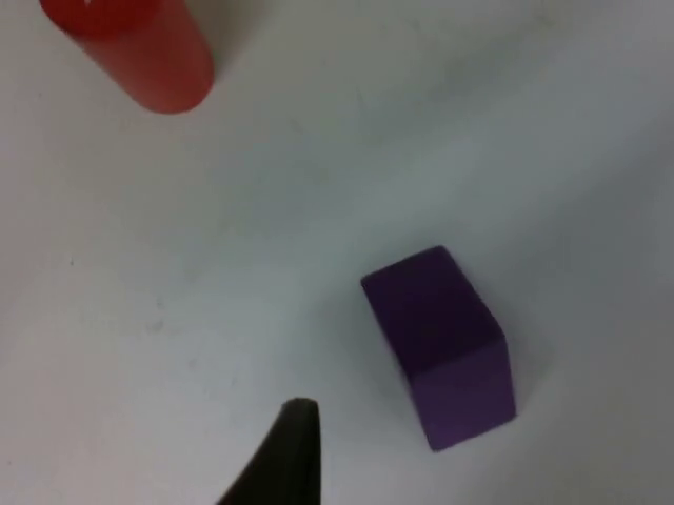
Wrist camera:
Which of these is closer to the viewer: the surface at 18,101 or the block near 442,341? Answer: the block near 442,341
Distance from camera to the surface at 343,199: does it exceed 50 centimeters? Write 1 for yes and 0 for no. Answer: 0
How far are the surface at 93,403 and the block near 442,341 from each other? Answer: approx. 10.8 centimeters
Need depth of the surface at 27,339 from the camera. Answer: approx. 19.9 centimeters
